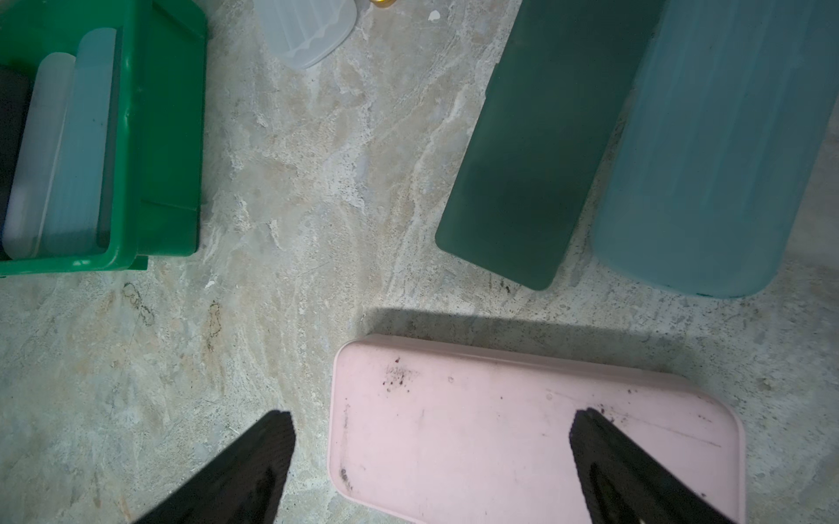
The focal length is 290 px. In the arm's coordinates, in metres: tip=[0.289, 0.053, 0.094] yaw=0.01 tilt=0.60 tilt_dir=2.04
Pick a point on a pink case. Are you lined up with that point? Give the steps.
Pink case: pixel (450, 421)
Going straight down, the gripper lands at: (459, 370)
Gap right in the image ≈ -0.005 m
Gap up in the image ≈ -0.026 m
Image right, in the arm's axes = (cos(yaw), sin(yaw)) = (cos(0.01), sin(0.01)) = (1.000, 0.010)
Image up, in the arm's axes = (-sin(yaw), cos(yaw)) = (-0.010, 1.000)
Move = gap right × image right + gap up × image up = -0.005 × (1.000, 0.010) + (-0.026) × (-0.010, 1.000) = (-0.005, -0.026) m
New position = tip + move = (0.289, 0.053) + (-0.005, -0.026) = (0.284, 0.027) m
Distance to move = √((-0.005)² + (-0.026)²) = 0.026 m
Lined up (within 0.02 m)? 0.026 ≥ 0.02, so no
